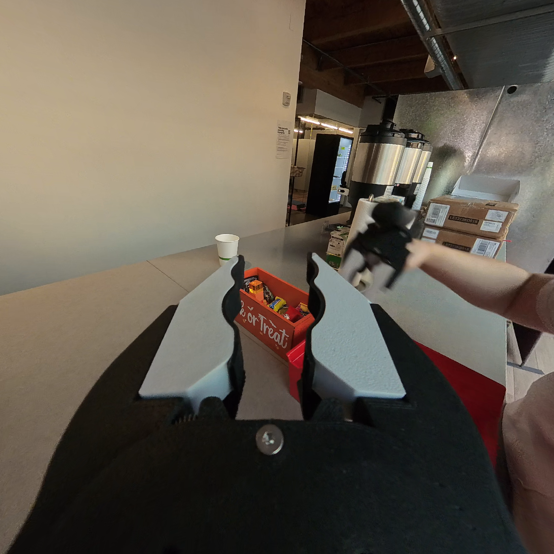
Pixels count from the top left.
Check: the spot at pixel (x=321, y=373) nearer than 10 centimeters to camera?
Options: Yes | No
Yes
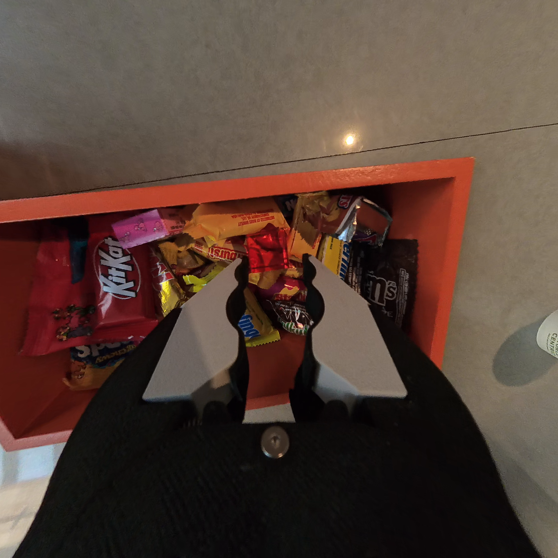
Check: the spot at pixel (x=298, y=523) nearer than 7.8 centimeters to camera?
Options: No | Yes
Yes
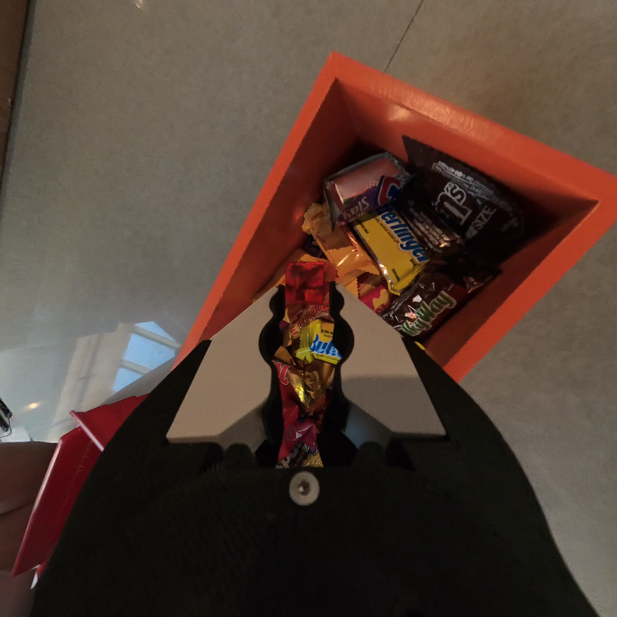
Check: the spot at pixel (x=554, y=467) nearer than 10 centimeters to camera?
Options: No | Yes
No
